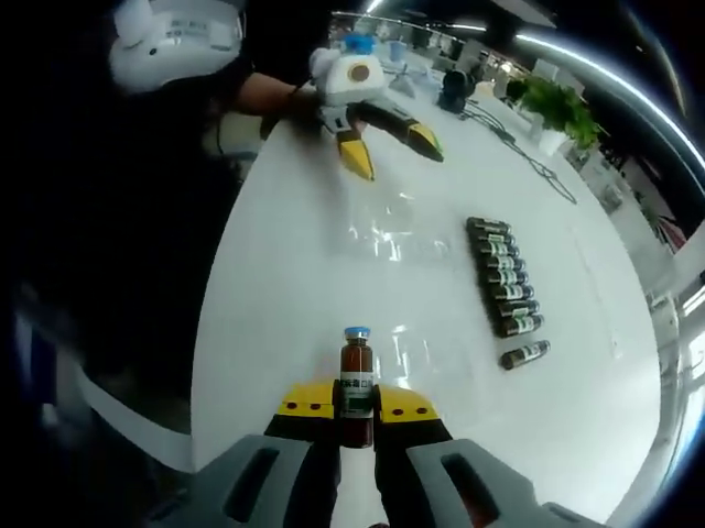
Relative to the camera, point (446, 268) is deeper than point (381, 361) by 57mm.
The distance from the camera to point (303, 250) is 205mm.
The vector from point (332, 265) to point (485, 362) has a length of 164mm.
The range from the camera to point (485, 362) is 179mm.
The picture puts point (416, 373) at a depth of 166mm.
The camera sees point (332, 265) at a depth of 202mm.
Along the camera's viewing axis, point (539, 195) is 379mm out.
